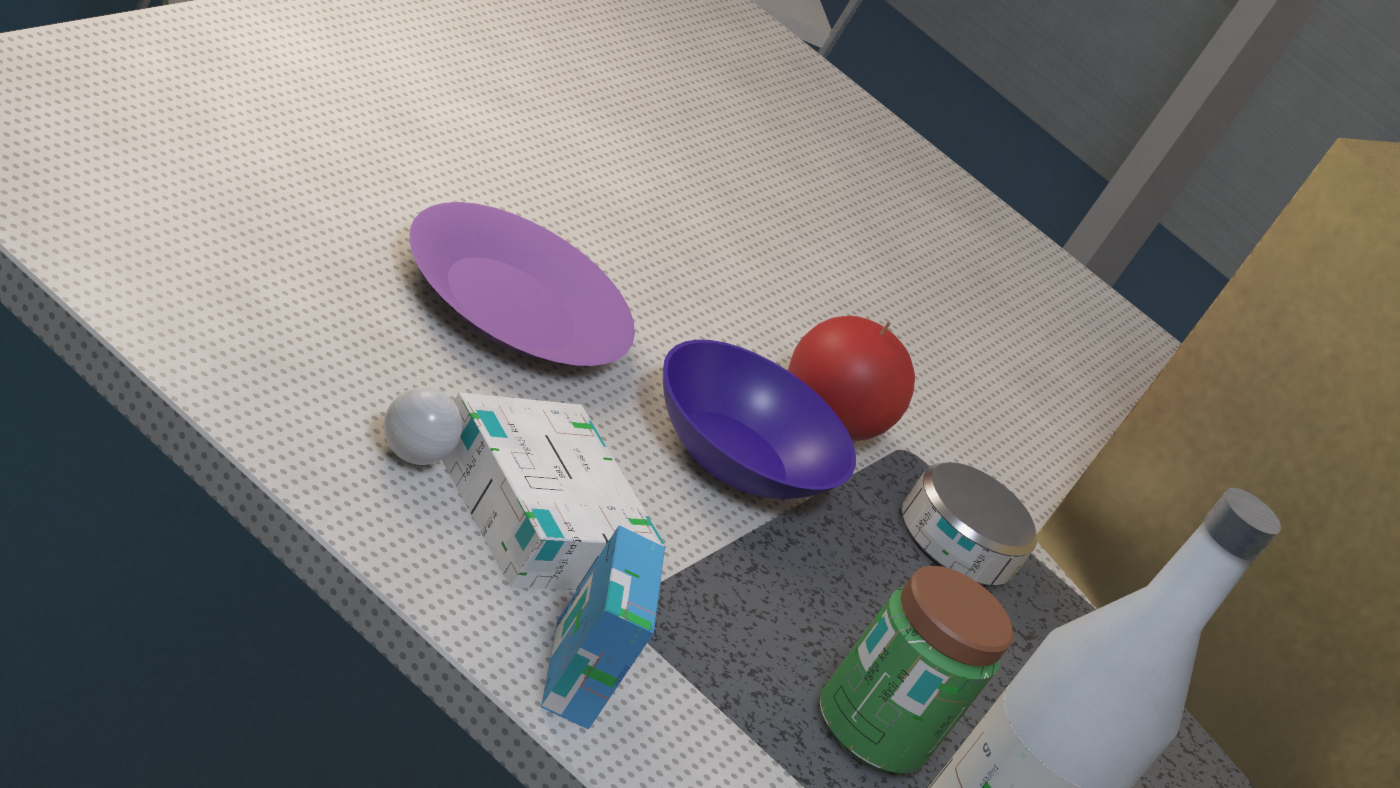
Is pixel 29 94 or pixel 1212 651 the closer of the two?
pixel 29 94

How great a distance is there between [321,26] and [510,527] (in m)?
0.53

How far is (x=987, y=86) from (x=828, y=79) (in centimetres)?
248.3

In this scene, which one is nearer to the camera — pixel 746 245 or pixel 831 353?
pixel 831 353

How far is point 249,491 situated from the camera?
4.336ft

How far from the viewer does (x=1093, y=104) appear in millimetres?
4482

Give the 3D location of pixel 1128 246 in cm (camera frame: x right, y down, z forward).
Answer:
(57.6, -19.8, 341.9)

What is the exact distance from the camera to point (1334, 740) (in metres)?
1.54

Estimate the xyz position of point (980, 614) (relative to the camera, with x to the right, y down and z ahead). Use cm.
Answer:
(15.1, 11.9, 137.1)

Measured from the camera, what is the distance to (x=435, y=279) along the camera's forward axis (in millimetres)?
1536

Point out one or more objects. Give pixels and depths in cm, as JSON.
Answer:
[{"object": "ball", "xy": [422, 425], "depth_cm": 137.2}, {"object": "jar", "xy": [916, 670], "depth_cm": 135.4}]

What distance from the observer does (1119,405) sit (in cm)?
192.1

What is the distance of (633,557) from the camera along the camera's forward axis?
1302mm

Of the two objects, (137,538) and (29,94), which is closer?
(29,94)

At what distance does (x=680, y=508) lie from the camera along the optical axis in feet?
4.92

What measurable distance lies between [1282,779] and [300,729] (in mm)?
1068

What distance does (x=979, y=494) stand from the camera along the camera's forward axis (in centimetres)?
162.2

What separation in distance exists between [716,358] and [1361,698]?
1.460 ft
